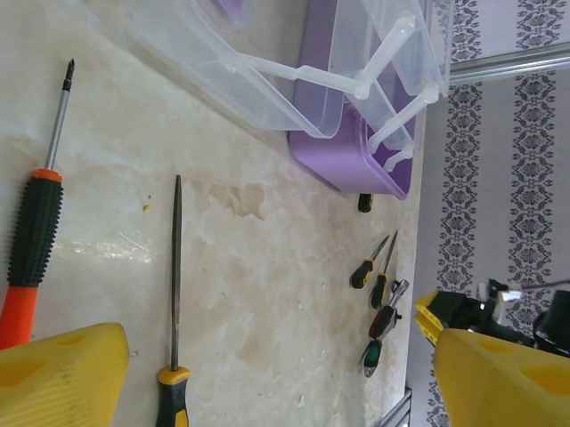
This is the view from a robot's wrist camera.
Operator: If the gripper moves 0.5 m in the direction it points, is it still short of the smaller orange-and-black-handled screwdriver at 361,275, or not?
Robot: no
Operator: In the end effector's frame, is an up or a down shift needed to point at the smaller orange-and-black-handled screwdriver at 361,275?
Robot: down
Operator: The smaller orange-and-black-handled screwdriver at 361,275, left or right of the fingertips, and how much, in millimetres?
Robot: right by 100
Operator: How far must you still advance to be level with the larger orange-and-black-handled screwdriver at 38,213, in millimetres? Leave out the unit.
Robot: 52
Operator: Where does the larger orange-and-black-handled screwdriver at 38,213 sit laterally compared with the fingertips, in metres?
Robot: left by 0.095
